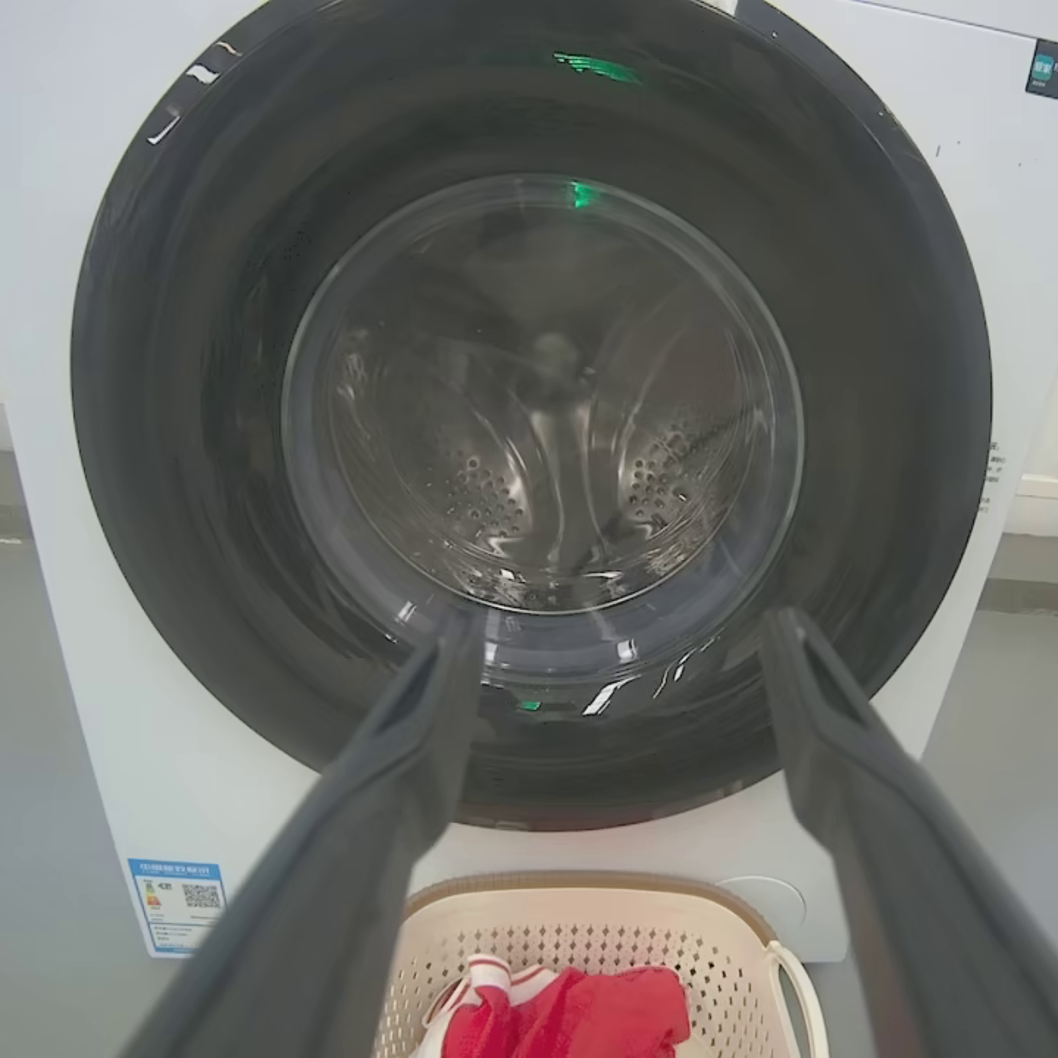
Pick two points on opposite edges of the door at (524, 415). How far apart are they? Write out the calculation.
Physical size ≈ 47.1 cm
Edge pixels: (75, 415), (989, 415)
Size in pixels = 989 - 75 = 914 px
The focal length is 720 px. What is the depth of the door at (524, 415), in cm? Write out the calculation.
Depth = focal length × physical size / size in pixels = 720 × 47.1 / 914 = 37.1 cm
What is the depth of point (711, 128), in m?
0.329
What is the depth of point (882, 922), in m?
0.061
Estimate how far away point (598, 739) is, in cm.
45.4
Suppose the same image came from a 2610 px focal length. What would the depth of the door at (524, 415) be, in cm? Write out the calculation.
Depth = focal length × physical size / size in pixels = 2610 × 47.1 / 914 = 134.5 cm
